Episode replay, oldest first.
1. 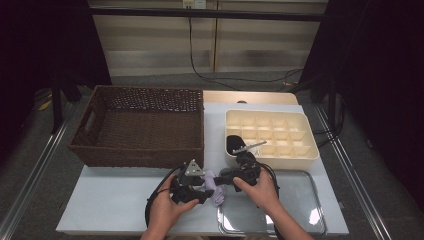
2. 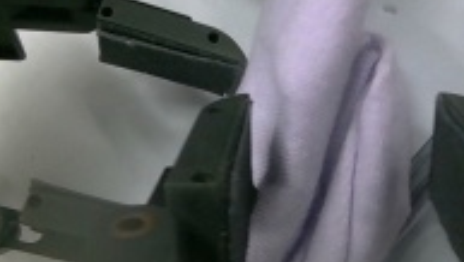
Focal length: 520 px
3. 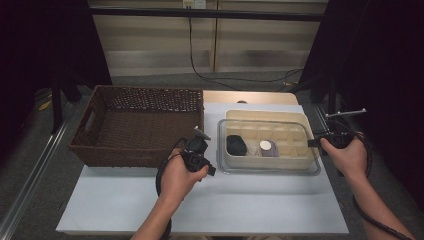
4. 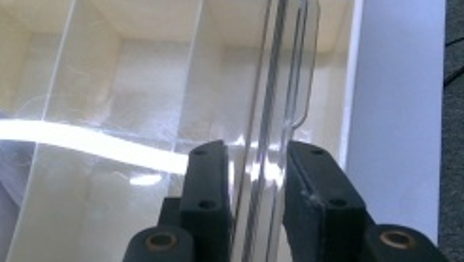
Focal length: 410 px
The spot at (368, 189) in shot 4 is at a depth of 18 cm.
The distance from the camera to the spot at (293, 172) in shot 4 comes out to 9 cm.
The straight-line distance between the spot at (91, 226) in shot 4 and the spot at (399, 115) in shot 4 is 15 cm.
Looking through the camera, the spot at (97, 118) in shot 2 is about 21 cm away.
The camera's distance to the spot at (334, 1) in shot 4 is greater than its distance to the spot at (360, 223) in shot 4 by 9 cm.
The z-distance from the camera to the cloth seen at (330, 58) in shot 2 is 9 cm.
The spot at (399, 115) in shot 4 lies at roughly 19 cm from the camera.
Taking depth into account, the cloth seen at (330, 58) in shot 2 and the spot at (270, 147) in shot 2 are 2 cm apart.
